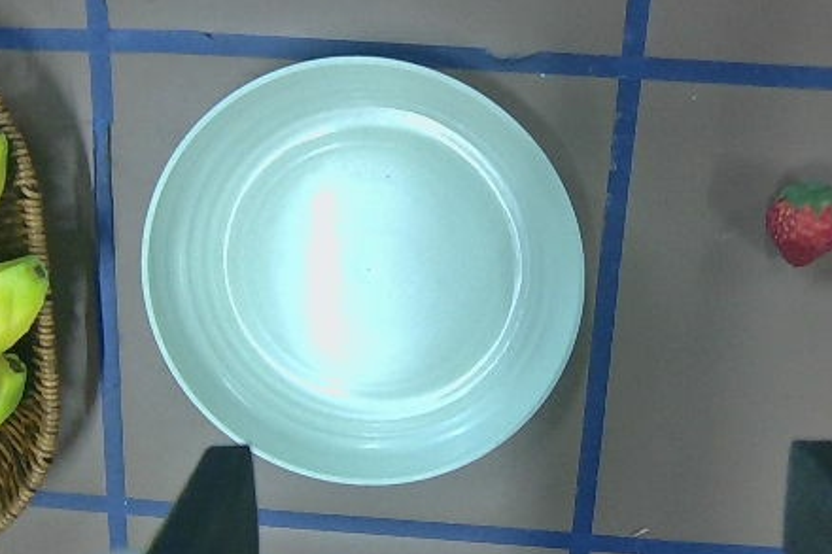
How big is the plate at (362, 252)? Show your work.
Actual span: about 19.6 cm
Edge pixels: (142, 270), (583, 270)
Span in pixels = 583 - 142 = 441 px
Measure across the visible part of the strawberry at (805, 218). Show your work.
Actual span: about 3.6 cm
Edge pixels: (805, 182), (805, 265)
Span in pixels = 265 - 182 = 83 px
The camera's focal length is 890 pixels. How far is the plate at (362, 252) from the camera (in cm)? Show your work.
Distance = focal length * actual span / span in pixels = 890 * 19.6 / 441 = 39.6 cm
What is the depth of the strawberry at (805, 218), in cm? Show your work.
Distance = focal length * actual span / span in pixels = 890 * 3.6 / 83 = 38.6 cm
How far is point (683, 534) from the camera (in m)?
0.44
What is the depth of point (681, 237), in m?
0.41
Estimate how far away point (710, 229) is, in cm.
40.5
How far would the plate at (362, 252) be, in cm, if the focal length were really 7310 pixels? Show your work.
Distance = focal length * actual span / span in pixels = 7310 * 19.6 / 441 = 324.9 cm
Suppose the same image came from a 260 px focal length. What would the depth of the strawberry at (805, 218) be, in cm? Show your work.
Distance = focal length * actual span / span in pixels = 260 * 3.6 / 83 = 11.3 cm
